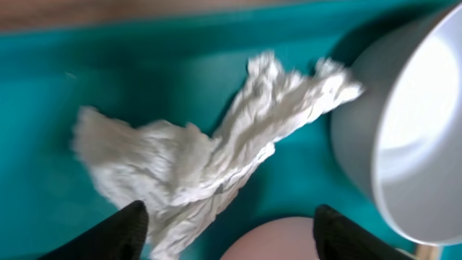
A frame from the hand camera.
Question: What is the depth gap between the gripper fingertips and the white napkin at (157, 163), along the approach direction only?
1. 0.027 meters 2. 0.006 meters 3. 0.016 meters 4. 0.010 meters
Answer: 1.

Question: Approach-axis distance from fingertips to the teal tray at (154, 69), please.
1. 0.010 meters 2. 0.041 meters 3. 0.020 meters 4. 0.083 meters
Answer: 2.

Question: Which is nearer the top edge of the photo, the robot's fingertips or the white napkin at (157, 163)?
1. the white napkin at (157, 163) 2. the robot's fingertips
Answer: 1.

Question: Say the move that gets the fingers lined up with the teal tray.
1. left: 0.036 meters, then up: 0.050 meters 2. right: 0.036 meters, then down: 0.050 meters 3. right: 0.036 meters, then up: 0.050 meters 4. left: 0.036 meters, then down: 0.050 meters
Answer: 1.

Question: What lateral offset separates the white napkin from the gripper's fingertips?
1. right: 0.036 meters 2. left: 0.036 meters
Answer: 2.

